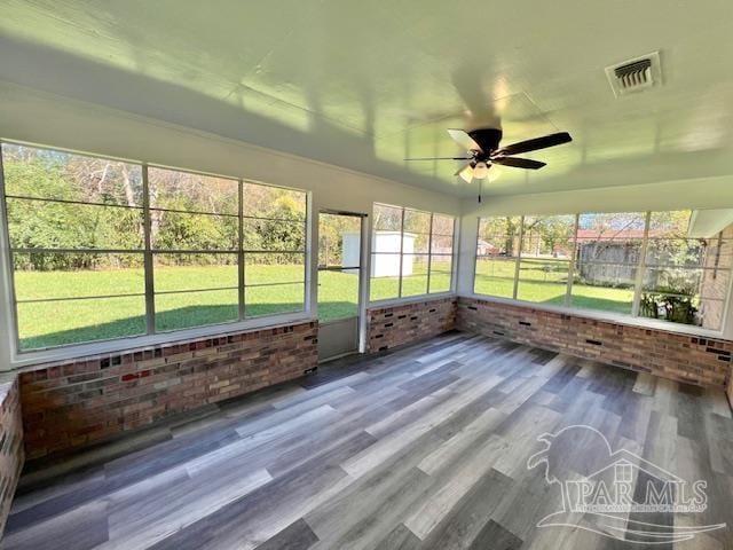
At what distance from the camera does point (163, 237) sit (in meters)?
2.97

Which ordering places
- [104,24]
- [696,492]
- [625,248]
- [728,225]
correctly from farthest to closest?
[625,248] > [728,225] > [696,492] > [104,24]

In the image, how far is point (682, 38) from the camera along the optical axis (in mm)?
1409

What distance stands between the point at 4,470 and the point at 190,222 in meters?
2.19

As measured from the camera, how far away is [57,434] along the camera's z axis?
239 cm

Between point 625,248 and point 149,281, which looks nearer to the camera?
point 149,281

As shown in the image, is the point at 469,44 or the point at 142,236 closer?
the point at 469,44

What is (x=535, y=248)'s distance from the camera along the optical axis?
18.3 ft

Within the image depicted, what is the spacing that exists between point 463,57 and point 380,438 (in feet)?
9.30

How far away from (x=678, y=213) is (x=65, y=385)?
7191 millimetres

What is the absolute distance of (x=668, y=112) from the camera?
214cm

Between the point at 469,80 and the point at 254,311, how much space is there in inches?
122

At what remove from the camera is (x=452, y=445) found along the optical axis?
2619 millimetres

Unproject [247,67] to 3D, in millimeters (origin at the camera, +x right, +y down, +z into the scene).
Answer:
(-696, -1221, 1780)

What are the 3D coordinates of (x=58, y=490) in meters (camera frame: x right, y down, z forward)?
(-2.07, 1.45, 2.04)

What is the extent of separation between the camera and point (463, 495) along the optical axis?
2088 millimetres

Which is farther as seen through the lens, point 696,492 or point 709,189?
point 709,189

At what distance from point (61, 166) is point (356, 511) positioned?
3568 millimetres

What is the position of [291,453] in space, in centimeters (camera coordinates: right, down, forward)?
(-61, 144, 246)

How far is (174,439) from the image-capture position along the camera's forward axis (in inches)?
102

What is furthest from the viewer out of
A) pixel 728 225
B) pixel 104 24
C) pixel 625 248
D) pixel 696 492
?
pixel 625 248

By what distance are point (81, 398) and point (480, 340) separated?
5.46m

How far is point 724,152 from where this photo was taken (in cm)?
294
